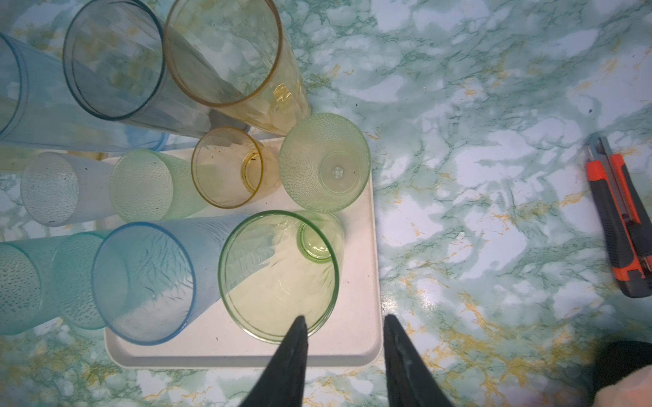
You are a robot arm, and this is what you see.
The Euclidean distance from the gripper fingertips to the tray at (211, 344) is 310 millimetres.
